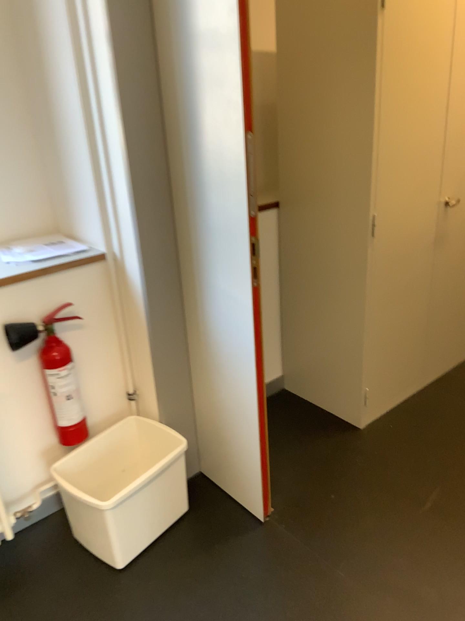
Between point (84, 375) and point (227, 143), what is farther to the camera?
point (84, 375)

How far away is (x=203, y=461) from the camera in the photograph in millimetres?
2148

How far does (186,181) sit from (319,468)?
1.29m

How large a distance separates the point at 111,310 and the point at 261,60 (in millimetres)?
1363

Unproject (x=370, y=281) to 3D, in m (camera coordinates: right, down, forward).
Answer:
(0.59, -0.09, 2.19)

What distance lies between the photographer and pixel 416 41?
77.2 inches

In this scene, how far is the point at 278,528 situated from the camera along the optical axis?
1872 mm

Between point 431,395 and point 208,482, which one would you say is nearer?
point 208,482

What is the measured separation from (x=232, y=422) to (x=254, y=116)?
1.48 m

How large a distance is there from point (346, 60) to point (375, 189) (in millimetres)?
484

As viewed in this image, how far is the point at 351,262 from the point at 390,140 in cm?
50

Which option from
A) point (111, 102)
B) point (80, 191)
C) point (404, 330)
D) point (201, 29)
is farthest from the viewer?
point (404, 330)

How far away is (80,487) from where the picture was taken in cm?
172

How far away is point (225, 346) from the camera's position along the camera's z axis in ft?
5.80

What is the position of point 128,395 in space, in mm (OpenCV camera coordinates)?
(-429, 381, 2148)

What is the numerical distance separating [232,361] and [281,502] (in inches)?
25.2

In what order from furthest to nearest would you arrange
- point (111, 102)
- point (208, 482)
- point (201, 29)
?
point (208, 482), point (111, 102), point (201, 29)

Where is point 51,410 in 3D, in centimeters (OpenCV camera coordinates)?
(-67, 40, 193)

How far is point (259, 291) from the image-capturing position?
253cm

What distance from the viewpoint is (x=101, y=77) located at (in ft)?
5.32

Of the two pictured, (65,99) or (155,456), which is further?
(155,456)

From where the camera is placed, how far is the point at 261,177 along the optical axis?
2.61 metres

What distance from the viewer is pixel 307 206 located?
88.7 inches
